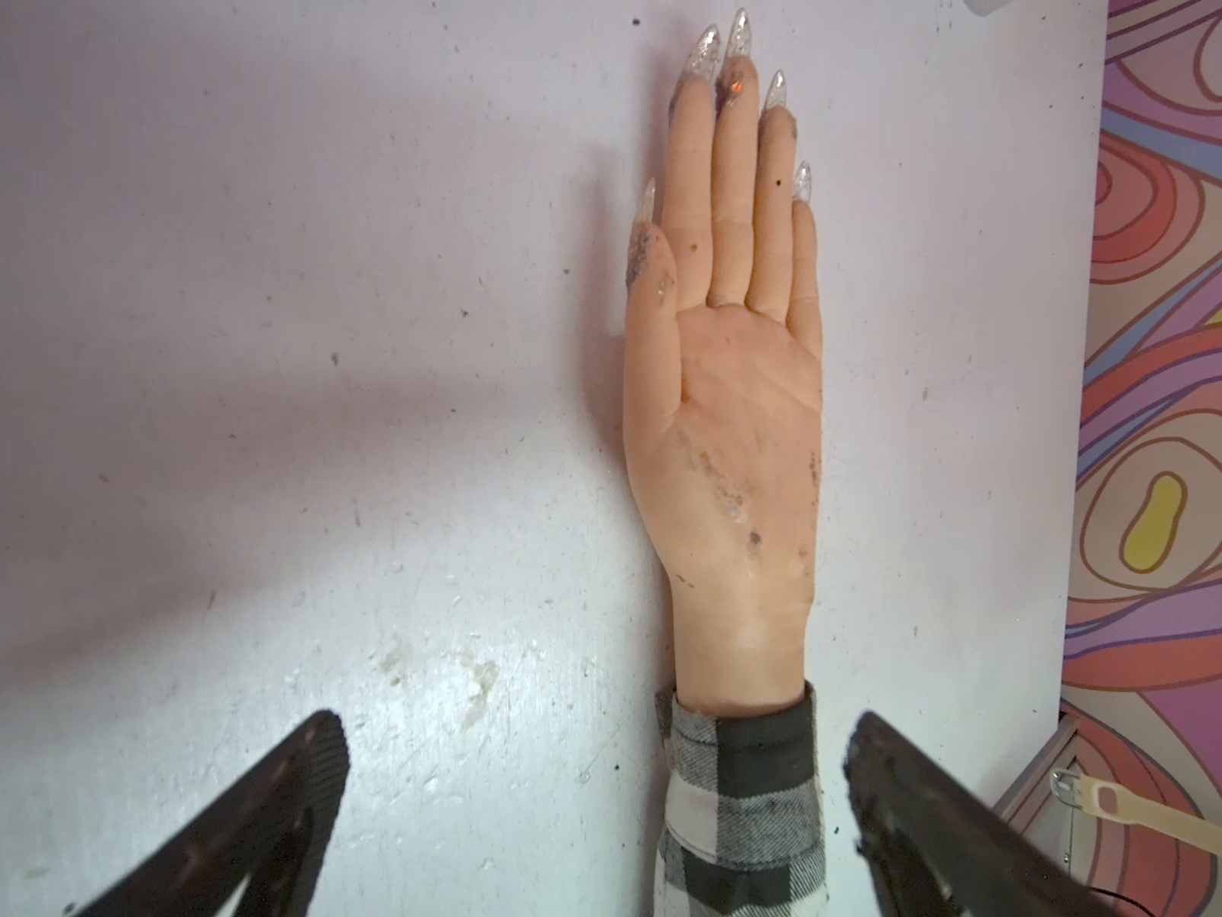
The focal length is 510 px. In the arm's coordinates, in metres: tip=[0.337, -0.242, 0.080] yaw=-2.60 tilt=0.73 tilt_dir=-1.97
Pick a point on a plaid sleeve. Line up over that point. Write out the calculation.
Plaid sleeve: at (741, 848)
Where the gripper would land: (455, 627)
Gap right in the image ≈ 0.076 m
Gap up in the image ≈ -0.071 m
Image right, in the arm's axes = (cos(yaw), sin(yaw)) = (cos(-2.60), sin(-2.60)) = (-0.857, -0.516)
Image up, in the arm's axes = (-sin(yaw), cos(yaw)) = (0.516, -0.857)
Move = gap right * image right + gap up * image up = 0.076 * (-0.857, -0.516) + (-0.071) * (0.516, -0.857) = (-0.102, 0.022) m
Target = tip + move = (0.337, -0.242) + (-0.102, 0.022) = (0.235, -0.220) m
Distance to move = sqrt((-0.102)^2 + 0.022^2) = 0.104 m
Already lined up (within 0.02 m)? 0.104 >= 0.02, so no
